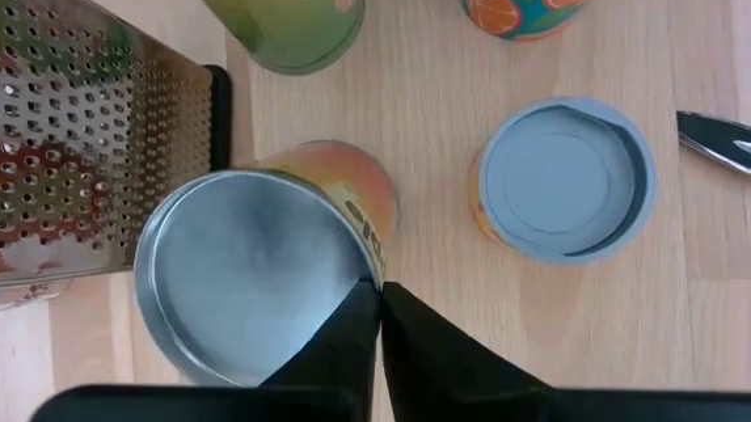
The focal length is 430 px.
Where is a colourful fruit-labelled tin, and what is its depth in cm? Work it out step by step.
Position in the image: (519, 11)
Edge pixels: (467, 12), (576, 12)
Size in pixels = 576 - 467 = 109 px
Actual size ≈ 4.5 cm
Distance = focal length × actual size / size in pixels = 430 × 4.5 / 109 = 17.8 cm
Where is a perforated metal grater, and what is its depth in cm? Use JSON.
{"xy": [62, 119], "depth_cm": 15.4}
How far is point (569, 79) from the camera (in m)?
0.192
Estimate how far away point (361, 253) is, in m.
0.112
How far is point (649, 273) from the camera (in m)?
0.187
